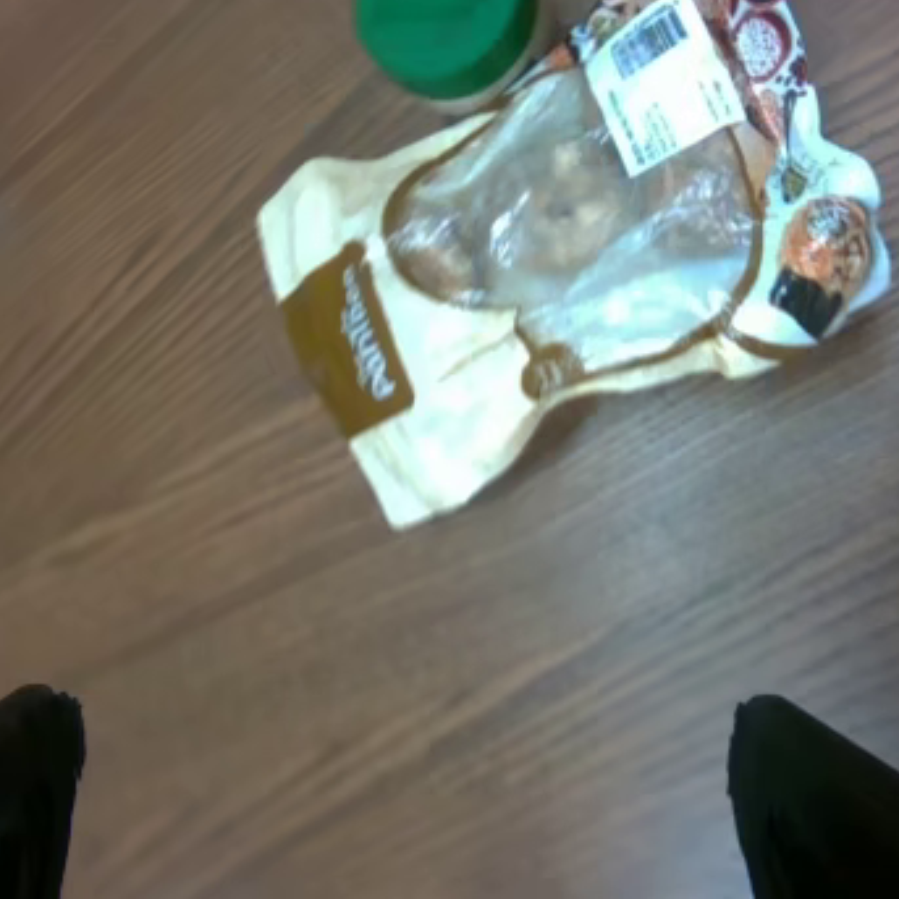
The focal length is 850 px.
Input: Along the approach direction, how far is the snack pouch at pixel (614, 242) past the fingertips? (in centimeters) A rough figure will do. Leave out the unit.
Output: 22
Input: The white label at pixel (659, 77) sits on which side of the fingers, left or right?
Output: right
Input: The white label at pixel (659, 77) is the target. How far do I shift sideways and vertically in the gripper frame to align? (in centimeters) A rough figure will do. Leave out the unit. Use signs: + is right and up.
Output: (8, 6)
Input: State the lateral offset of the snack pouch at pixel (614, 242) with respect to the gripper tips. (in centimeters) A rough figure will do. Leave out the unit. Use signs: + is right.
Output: 6
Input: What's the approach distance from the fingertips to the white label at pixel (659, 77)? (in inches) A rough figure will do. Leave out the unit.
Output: 9
